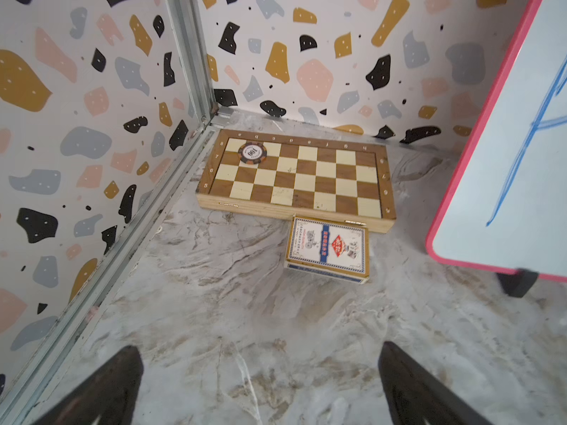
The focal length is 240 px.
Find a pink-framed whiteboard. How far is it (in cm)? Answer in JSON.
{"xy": [504, 154], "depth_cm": 19.8}
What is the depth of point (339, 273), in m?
0.252
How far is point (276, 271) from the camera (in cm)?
27.3
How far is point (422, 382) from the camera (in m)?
0.072
